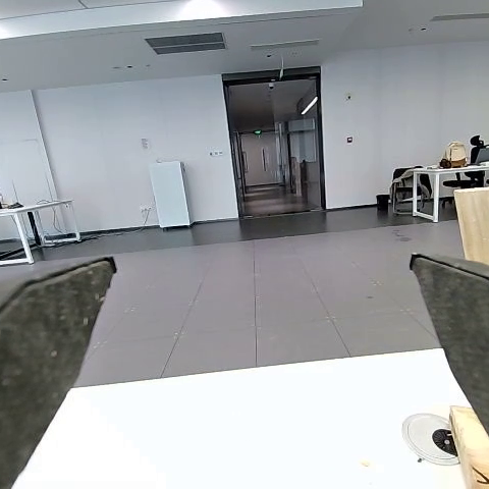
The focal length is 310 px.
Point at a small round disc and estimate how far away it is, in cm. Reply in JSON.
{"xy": [431, 439], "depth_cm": 30.9}
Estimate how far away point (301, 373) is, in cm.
41.7
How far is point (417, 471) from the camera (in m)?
0.28
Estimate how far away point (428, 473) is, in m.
0.28
